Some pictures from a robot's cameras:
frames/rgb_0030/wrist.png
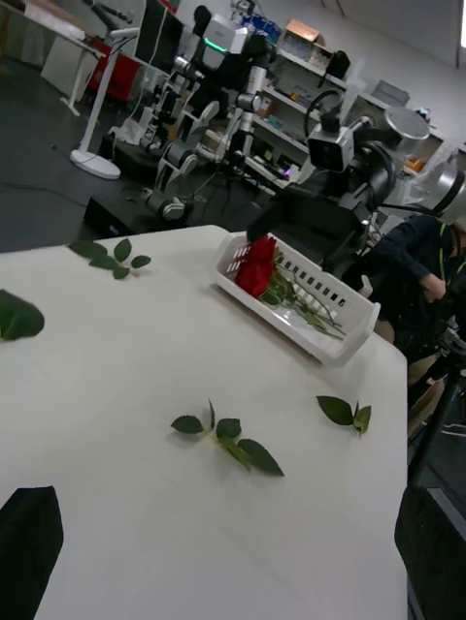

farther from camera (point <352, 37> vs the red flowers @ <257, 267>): point <352, 37>
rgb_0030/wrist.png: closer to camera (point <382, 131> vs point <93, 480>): point <93, 480>
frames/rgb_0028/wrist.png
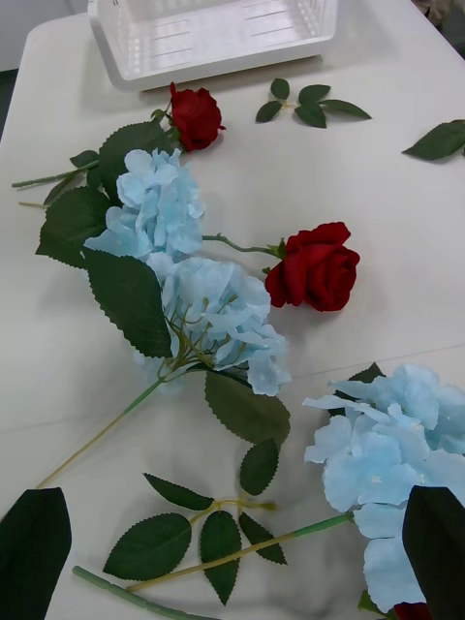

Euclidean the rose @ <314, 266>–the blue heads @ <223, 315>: 95 mm
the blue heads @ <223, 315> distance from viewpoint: 301 mm
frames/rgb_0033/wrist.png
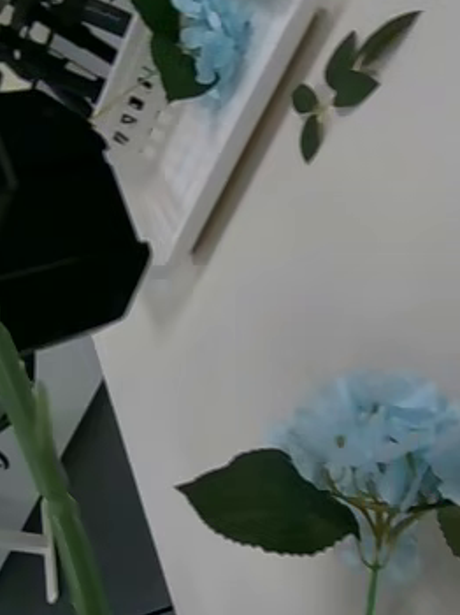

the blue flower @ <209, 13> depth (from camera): 833 mm
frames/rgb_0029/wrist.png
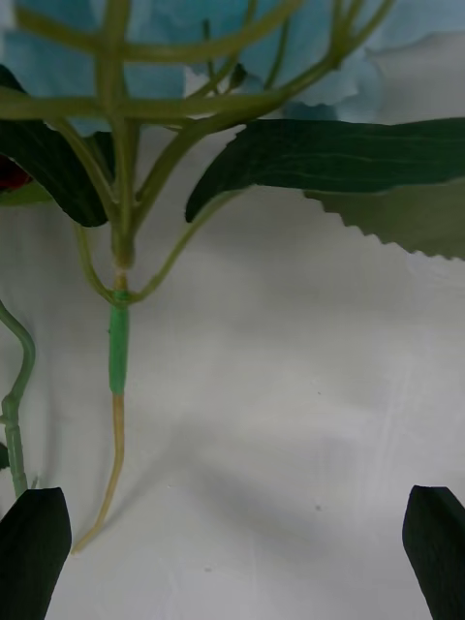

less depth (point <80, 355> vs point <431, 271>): point <431, 271>
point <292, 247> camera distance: 118 mm
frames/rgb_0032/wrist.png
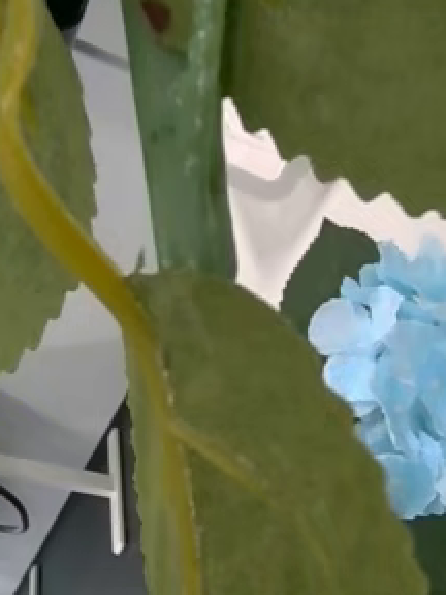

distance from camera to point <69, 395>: 3521 mm
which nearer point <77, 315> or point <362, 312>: point <362, 312>
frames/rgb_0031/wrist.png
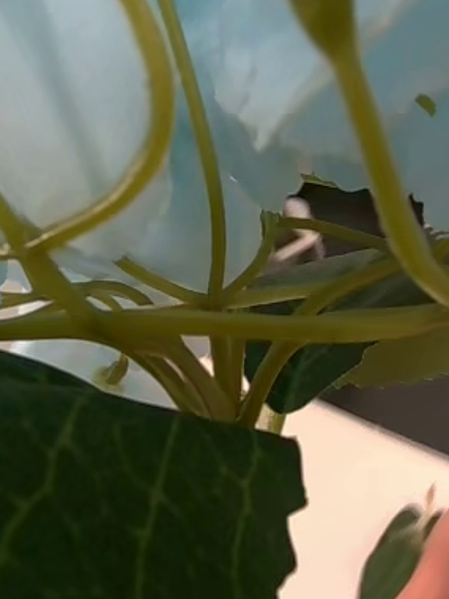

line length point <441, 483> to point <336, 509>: 90 mm
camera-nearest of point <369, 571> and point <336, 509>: point <369, 571>
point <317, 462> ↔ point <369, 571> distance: 132 mm
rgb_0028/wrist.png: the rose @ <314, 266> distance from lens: 332 mm
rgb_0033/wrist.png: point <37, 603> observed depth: 3211 mm
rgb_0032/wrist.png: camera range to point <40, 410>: 3533 mm
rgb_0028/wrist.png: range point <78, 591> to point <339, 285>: 329 mm
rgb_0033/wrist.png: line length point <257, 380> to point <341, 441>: 250 mm
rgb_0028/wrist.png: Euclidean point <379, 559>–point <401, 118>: 526 mm
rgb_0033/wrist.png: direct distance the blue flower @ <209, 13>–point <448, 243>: 486 mm
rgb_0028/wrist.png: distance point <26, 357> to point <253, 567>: 298 mm
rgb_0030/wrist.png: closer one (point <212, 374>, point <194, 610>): point <194, 610>
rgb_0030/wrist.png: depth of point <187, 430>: 469 mm
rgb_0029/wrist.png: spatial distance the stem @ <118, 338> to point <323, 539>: 110 mm
